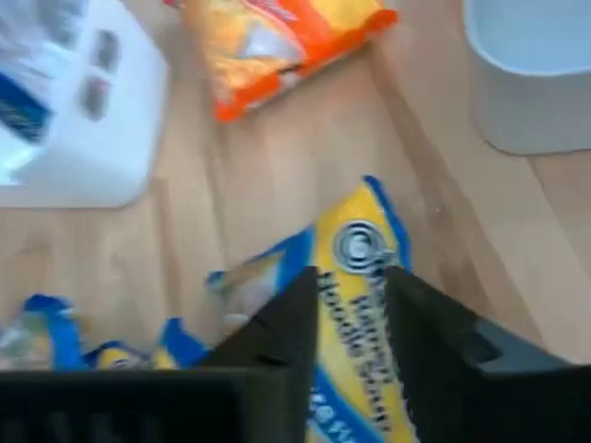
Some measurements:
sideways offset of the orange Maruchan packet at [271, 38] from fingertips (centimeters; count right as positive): -4.1
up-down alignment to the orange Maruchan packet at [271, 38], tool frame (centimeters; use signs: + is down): -7.3
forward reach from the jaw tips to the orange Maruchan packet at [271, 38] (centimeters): 15.8
